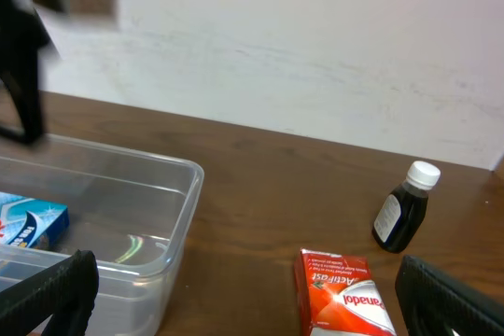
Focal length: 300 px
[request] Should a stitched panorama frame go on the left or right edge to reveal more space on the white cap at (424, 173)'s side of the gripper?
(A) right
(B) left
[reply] A
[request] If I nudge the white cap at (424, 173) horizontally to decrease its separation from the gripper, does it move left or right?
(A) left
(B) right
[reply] A
